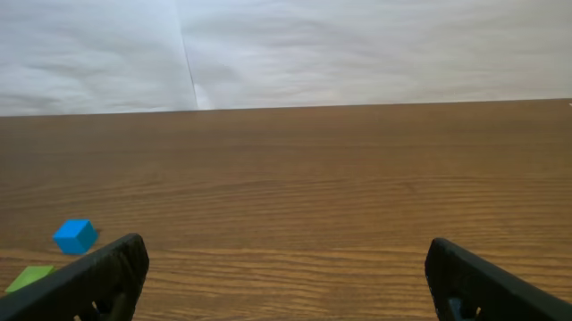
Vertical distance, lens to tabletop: 25 cm
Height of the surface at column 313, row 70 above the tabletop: 8 cm
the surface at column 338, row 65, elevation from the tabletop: 9 cm
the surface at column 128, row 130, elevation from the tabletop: 0 cm
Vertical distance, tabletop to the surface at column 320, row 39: 14 cm
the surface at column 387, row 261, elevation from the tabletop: 0 cm
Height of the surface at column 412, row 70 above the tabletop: 7 cm
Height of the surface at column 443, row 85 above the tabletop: 4 cm
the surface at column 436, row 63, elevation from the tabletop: 8 cm
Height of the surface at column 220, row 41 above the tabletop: 14 cm
